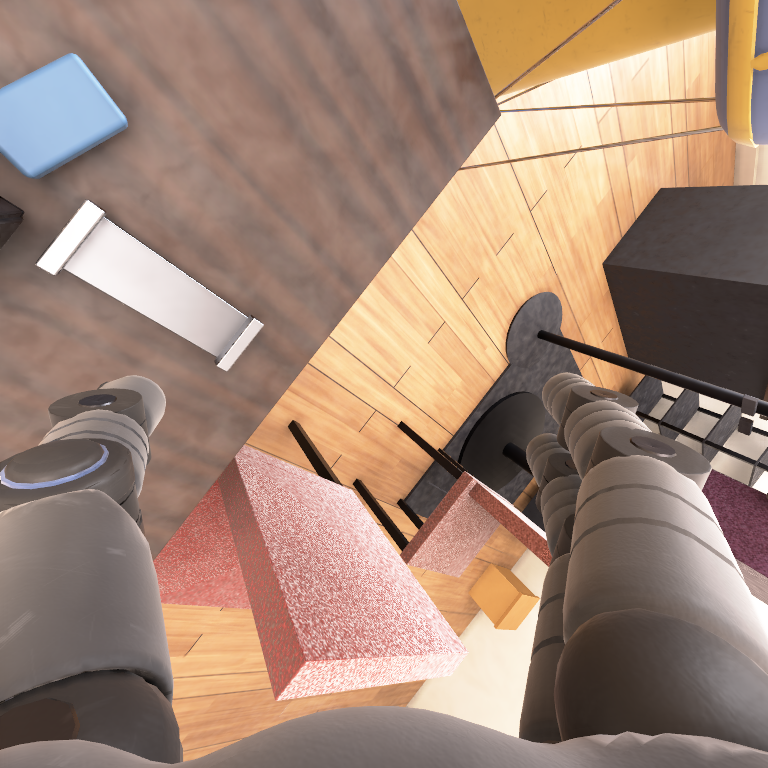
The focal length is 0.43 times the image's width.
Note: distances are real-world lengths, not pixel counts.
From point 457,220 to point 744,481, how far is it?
3029 millimetres

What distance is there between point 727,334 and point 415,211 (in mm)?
2338

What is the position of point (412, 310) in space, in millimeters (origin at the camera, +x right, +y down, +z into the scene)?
(122, -315, 1503)

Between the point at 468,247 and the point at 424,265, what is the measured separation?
24.2 centimetres

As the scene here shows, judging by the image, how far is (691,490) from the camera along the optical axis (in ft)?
0.235

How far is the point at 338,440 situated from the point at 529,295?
125.3 centimetres

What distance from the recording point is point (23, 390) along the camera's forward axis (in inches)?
13.30

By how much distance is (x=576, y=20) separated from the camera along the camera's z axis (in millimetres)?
680

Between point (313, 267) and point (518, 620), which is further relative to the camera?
point (518, 620)

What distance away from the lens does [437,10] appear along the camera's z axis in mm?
394

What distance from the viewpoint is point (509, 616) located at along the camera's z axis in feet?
9.038

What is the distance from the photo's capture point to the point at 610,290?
224.9 centimetres

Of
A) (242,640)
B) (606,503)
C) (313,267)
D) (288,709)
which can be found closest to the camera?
(606,503)

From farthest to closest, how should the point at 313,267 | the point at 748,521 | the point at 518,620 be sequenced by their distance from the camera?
the point at 518,620 → the point at 748,521 → the point at 313,267

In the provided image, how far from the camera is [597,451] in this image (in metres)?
0.091

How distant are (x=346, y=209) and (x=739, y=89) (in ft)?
1.644

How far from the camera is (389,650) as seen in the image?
0.536 metres

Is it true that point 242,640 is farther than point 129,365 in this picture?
Yes

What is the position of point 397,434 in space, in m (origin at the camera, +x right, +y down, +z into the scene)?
(0.068, 0.254, 1.759)

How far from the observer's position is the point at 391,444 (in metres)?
1.765

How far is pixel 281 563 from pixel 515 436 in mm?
1941

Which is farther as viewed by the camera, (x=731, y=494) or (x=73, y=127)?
(x=731, y=494)

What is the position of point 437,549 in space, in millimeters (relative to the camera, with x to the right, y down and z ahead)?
(217, 670, 1418)
